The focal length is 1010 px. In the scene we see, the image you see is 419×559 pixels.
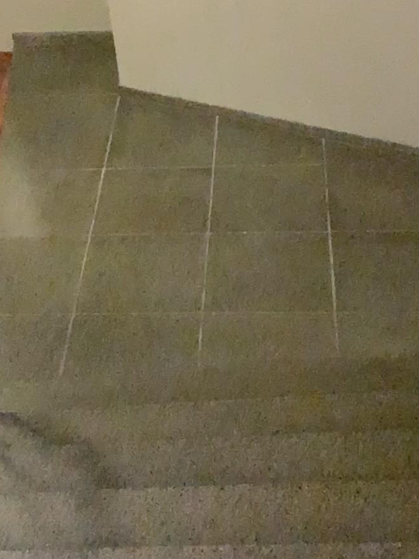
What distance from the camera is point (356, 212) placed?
16.3 feet

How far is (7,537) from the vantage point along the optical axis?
2865 mm

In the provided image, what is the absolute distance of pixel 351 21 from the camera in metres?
4.87

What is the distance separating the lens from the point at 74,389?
395 centimetres

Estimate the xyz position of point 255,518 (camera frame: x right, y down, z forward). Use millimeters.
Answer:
(130, 676, 2921)

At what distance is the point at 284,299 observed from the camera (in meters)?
4.52

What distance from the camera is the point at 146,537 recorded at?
2838 mm

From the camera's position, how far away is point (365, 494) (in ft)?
9.90

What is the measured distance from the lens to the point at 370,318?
4.36 metres

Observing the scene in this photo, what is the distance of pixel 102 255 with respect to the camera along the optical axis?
4.83 metres
